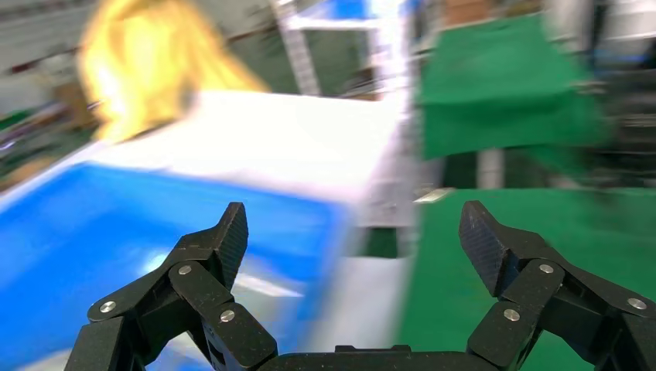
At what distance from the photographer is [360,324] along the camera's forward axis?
0.684 meters

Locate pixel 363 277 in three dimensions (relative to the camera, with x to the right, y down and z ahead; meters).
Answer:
(0.081, 0.205, 0.780)

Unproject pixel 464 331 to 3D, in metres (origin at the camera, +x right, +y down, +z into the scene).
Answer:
(0.211, 0.221, 0.522)

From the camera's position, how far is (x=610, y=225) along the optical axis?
618 millimetres

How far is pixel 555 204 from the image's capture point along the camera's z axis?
69.1cm

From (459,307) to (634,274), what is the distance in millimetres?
279

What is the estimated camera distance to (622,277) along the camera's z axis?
0.532 meters

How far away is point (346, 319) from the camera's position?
2.297ft

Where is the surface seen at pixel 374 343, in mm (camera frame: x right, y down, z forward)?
(87, 297, 646)

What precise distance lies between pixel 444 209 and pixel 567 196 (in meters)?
0.249

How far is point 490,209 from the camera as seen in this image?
72.3 cm

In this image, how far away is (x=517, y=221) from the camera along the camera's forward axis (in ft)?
2.216

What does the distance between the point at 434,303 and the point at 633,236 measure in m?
0.373

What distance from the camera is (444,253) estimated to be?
657 millimetres

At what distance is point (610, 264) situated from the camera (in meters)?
0.554
